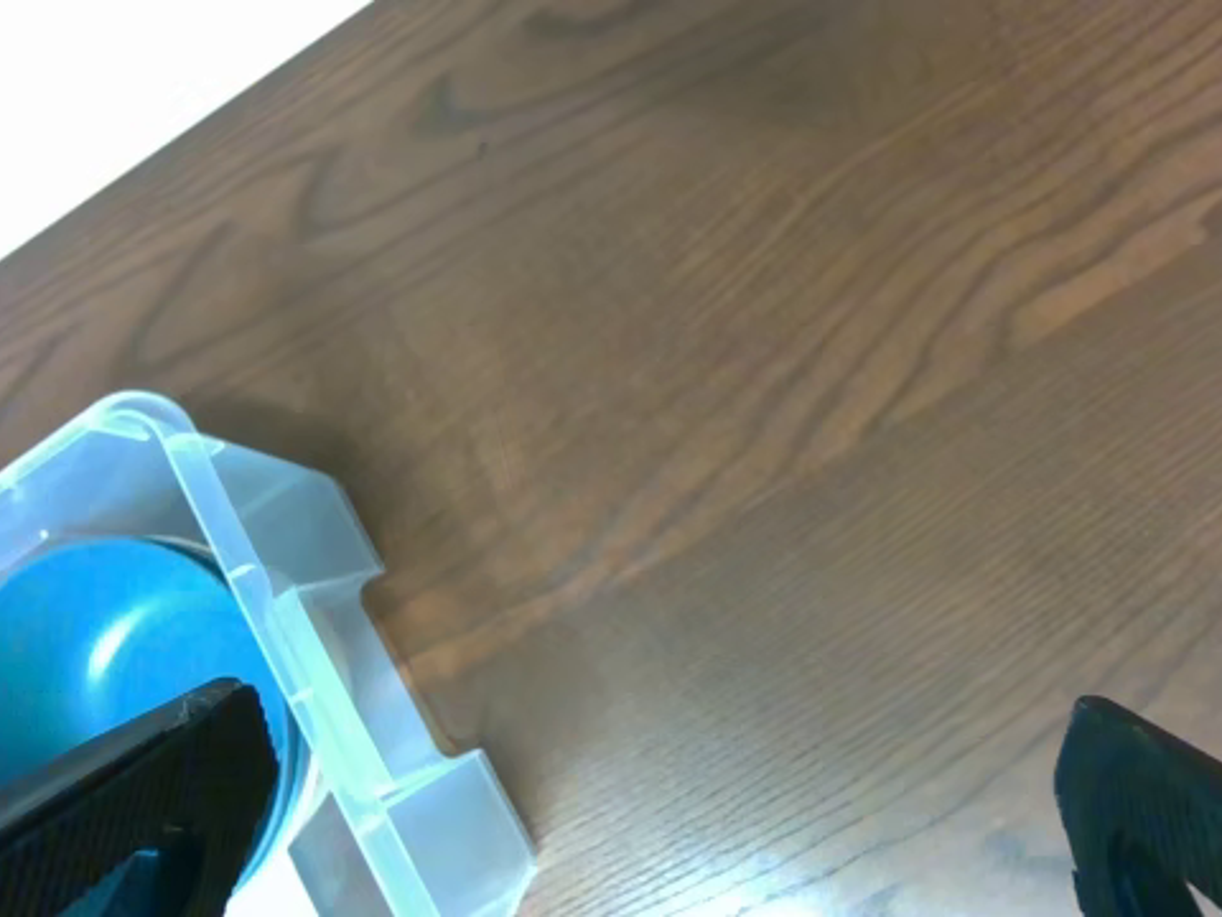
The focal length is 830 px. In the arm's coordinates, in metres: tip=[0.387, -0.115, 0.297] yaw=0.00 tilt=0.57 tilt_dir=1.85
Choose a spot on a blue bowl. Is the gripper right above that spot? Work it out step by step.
Blue bowl: pixel (108, 627)
Going straight down, the gripper lands at: (767, 604)
Offset right in the image ≈ -0.302 m
Offset up in the image ≈ -0.012 m
Image right, in the arm's axes = (cos(yaw), sin(yaw)) = (cos(0.00), sin(0.00)) = (1.000, 0.000)
Image up, in the arm's axes = (-sin(yaw), cos(yaw)) = (0.000, 1.000)
Move = offset right × image right + offset up × image up = -0.302 × (1.000, 0.000) + (-0.012) × (0.000, 1.000) = (-0.302, -0.012) m
New position = tip + move = (0.387, -0.115) + (-0.302, -0.012) = (0.085, -0.127) m
Distance to move = √((-0.302)² + (-0.012)²) = 0.302 m
Lined up (within 0.02 m)? 0.302 ≥ 0.02, so no
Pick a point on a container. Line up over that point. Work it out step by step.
Container: pixel (413, 841)
Going straight down, the gripper lands at: (767, 604)
Offset right in the image ≈ -0.127 m
Offset up in the image ≈ -0.083 m
Image right, in the arm's axes = (cos(yaw), sin(yaw)) = (cos(0.00), sin(0.00)) = (1.000, 0.000)
Image up, in the arm's axes = (-sin(yaw), cos(yaw)) = (0.000, 1.000)
Move = offset right × image right + offset up × image up = -0.127 × (1.000, 0.000) + (-0.083) × (0.000, 1.000) = (-0.127, -0.083) m
New position = tip + move = (0.387, -0.115) + (-0.127, -0.083) = (0.260, -0.198) m
Distance to move = √((-0.127)² + (-0.083)²) = 0.152 m
Already lined up (within 0.02 m)? 0.152 ≥ 0.02, so no
